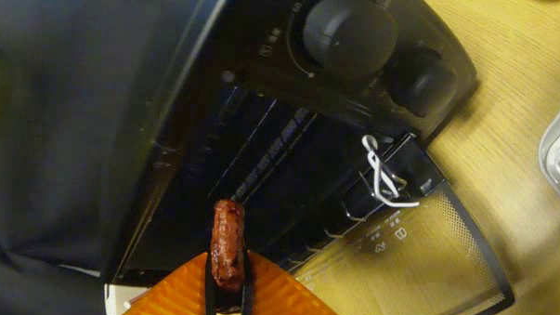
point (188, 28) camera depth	10 cm
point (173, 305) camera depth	9 cm
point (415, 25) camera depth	12 cm
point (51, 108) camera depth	38 cm
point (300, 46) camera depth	11 cm
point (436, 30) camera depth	12 cm
